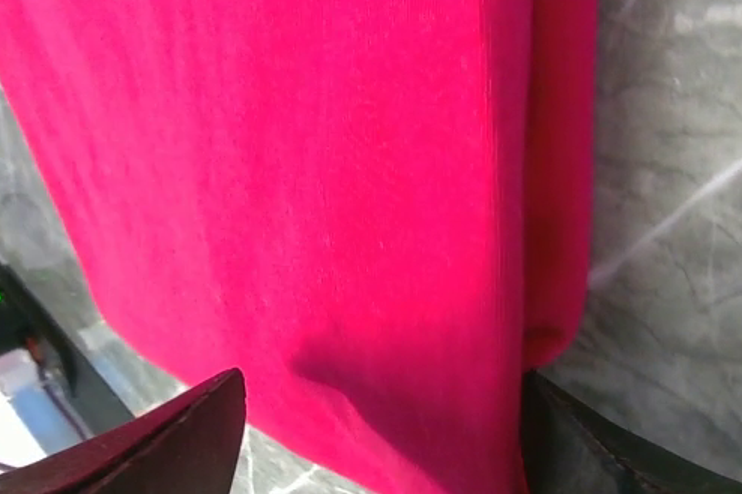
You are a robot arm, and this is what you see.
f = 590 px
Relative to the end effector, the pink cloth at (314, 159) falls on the left.
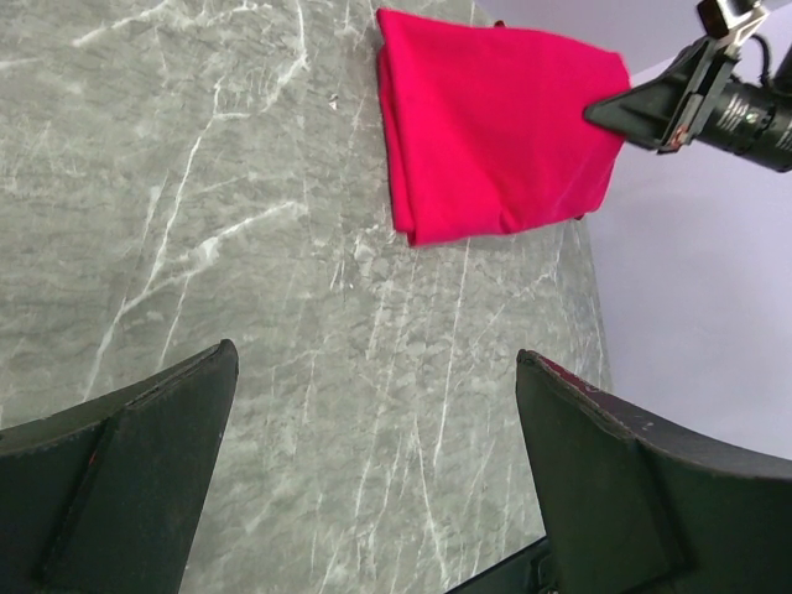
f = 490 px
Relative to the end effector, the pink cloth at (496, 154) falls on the right.
